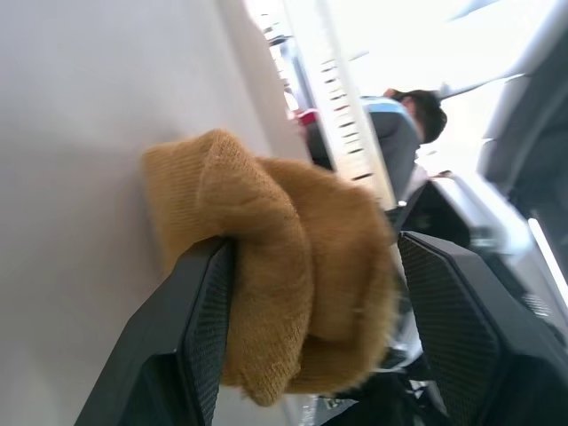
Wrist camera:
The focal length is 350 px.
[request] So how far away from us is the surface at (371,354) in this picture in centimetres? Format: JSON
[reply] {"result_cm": 9.7}
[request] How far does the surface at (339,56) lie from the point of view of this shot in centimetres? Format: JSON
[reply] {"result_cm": 33.6}
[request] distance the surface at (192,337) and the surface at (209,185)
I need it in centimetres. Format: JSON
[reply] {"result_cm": 4.3}
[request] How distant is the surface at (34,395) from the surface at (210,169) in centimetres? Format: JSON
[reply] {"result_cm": 6.4}
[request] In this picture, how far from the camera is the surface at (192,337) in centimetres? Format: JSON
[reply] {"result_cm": 6.3}
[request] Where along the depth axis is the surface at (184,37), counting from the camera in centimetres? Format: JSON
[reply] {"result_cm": 21.6}
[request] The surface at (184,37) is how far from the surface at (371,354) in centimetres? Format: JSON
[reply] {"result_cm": 21.0}
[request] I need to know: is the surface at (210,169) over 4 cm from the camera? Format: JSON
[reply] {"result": true}
